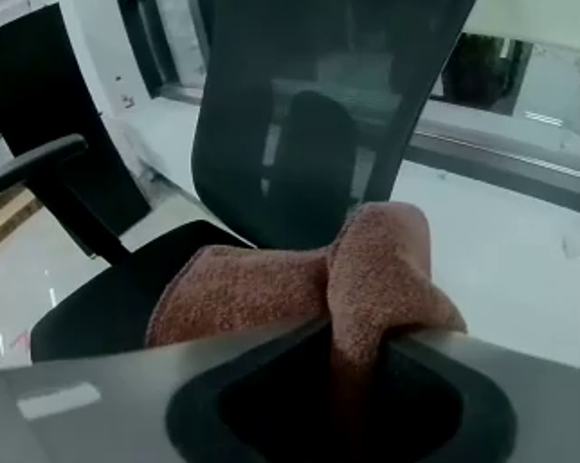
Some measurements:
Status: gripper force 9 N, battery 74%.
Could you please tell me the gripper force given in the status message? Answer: The gripper force is 9 N.
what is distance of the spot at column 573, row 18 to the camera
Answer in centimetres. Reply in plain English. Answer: The z-distance from the camera to the spot at column 573, row 18 is 16.7 centimetres.
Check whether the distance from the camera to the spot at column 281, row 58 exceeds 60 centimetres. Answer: nope
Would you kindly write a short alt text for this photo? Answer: A brownish-pink cloth at a robot gripper, with a dark mesh-backed office chair behind it.
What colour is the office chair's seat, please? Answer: Black
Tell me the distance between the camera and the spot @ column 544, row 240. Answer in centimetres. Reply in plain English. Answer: Relative to the camera, the spot @ column 544, row 240 sits at a depth of 40.5 centimetres.
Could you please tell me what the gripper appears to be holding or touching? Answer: A brownish-pink cloth
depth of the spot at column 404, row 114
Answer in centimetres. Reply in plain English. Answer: In camera coordinates, the spot at column 404, row 114 has a depth of 27.8 centimetres.
